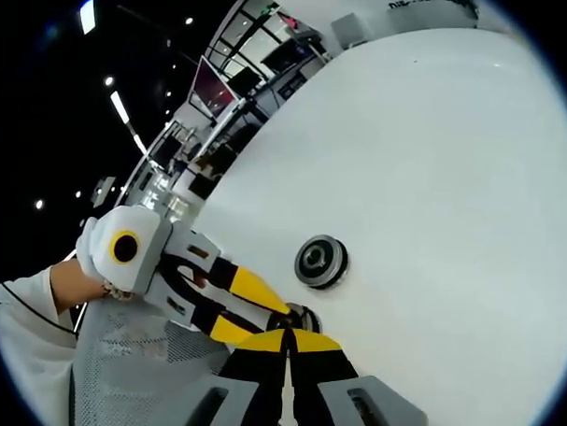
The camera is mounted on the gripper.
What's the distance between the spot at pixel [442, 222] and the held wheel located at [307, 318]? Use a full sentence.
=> The distance from the spot at pixel [442, 222] to the held wheel located at [307, 318] is 0.118 meters.
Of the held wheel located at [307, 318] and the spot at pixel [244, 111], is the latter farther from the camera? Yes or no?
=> Yes
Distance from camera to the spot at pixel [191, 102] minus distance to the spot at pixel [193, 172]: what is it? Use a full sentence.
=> The spot at pixel [191, 102] is farther from the camera than the spot at pixel [193, 172] by 0.828 meters.
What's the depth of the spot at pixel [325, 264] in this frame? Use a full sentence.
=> The depth of the spot at pixel [325, 264] is 0.136 meters.
